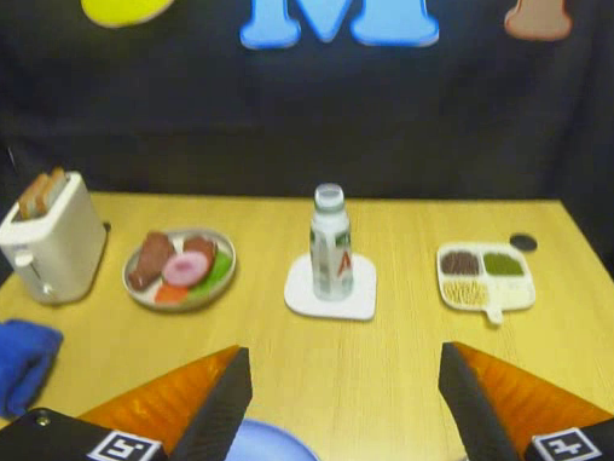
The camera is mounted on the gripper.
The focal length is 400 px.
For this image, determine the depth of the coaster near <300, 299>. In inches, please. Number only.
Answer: 23.9
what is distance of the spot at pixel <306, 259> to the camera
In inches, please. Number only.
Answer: 27.1
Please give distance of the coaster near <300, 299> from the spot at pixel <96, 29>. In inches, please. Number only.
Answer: 30.5
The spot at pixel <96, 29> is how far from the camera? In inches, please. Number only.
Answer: 26.7
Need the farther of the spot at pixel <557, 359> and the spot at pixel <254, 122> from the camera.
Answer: spot at pixel <254, 122>
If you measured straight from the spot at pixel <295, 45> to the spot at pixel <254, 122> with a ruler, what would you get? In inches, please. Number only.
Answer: 7.9
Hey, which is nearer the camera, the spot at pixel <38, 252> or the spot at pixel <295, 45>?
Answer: spot at pixel <38, 252>
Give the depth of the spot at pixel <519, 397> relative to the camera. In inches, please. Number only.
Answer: 3.9
